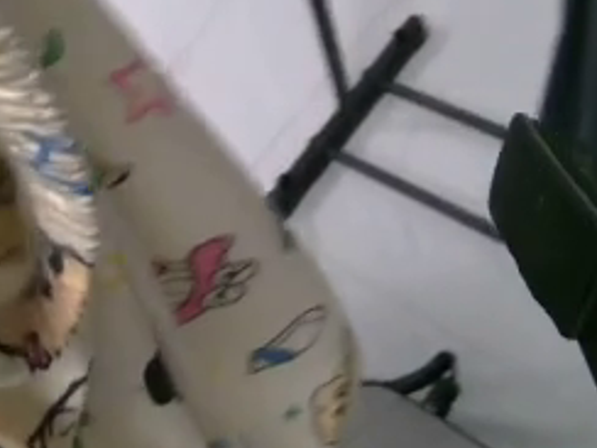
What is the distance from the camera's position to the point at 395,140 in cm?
124.9

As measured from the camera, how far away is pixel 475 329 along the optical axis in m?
1.100

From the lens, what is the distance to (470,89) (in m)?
1.269

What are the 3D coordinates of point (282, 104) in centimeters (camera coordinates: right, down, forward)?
(-3.3, -20.1, 132.6)

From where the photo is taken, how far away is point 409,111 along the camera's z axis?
1.265m

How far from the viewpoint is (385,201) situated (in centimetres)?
120.4

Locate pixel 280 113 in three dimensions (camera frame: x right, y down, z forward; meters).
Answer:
(-0.037, -0.183, 1.316)

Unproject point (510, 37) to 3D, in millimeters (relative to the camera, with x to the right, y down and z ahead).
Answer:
(322, -294, 1299)

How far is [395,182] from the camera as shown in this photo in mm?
1215

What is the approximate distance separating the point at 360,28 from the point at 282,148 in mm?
264

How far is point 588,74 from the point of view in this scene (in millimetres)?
605

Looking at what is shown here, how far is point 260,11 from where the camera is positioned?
4.679 ft

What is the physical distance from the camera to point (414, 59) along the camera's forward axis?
4.312 feet
